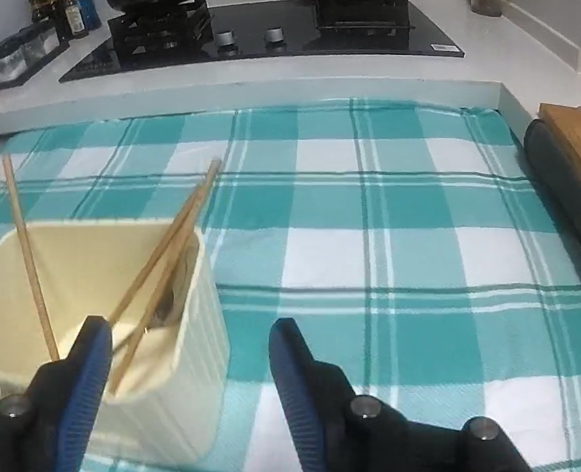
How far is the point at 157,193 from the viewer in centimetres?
48.3

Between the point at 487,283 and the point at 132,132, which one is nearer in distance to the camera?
the point at 487,283

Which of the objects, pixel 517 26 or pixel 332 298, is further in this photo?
pixel 517 26

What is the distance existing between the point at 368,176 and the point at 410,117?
159 millimetres

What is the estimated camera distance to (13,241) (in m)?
0.259

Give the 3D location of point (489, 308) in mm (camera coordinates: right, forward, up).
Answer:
(183, 343, -65)

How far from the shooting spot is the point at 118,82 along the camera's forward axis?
629mm

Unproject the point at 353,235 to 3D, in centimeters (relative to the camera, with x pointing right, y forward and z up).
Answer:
(6.4, 41.9, 0.0)

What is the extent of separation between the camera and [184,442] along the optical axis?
9.02 inches

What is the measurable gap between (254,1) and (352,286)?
0.911 meters

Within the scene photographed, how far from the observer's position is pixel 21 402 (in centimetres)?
6.9

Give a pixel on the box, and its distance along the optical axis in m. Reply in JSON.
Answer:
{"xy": [189, 390], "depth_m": 0.211}

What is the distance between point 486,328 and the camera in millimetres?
329

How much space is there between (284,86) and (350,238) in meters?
0.282

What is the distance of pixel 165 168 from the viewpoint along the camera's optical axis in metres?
0.520

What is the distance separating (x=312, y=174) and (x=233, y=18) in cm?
55.8

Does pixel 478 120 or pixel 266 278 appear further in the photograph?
pixel 478 120

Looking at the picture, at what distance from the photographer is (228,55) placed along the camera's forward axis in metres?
0.653
